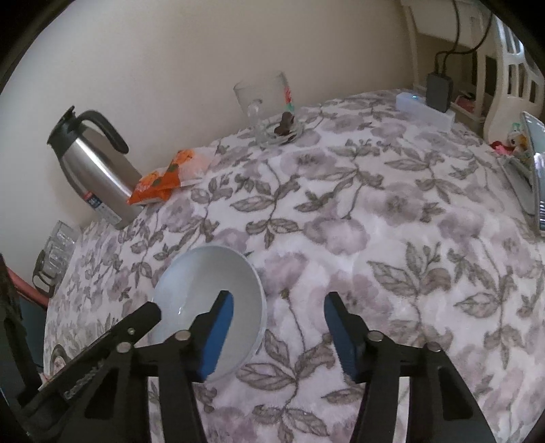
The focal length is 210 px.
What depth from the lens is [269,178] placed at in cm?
27.7

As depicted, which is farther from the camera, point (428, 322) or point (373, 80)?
point (373, 80)

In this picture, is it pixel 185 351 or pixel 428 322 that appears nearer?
pixel 185 351

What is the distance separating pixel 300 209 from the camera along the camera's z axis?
0.233 m

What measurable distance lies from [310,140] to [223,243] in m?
0.205

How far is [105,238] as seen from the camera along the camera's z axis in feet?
1.231

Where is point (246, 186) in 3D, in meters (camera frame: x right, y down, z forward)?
(-0.043, -0.075, 0.285)

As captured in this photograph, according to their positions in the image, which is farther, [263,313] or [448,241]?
[448,241]

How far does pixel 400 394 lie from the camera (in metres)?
0.109

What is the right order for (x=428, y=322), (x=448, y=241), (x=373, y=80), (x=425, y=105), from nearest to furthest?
(x=428, y=322)
(x=448, y=241)
(x=425, y=105)
(x=373, y=80)

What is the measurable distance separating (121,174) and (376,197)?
0.427 metres

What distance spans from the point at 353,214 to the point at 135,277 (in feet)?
1.035

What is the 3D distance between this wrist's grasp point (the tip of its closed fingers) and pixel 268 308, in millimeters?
63

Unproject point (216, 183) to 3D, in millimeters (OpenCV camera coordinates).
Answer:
(-94, -88, 308)

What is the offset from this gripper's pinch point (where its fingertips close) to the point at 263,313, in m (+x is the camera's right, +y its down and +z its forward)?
(-0.010, 0.012, 0.003)

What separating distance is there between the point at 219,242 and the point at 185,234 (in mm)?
66

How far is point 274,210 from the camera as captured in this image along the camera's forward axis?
245mm

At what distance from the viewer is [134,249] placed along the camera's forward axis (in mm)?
303

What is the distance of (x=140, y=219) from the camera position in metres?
0.347

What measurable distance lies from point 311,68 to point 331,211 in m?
0.359

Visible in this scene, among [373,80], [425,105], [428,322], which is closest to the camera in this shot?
[428,322]

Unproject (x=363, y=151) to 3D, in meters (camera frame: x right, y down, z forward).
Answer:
(0.122, -0.124, 0.254)

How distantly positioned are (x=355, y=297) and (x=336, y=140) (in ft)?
0.758

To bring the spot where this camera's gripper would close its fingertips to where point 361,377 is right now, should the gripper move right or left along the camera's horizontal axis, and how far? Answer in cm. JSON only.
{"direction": "right", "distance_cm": 3.0}

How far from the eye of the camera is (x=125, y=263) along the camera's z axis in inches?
11.57

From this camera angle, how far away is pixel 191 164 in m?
0.311

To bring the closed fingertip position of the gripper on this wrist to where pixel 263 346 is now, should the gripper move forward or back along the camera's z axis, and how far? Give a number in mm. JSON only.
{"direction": "forward", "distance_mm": 39}
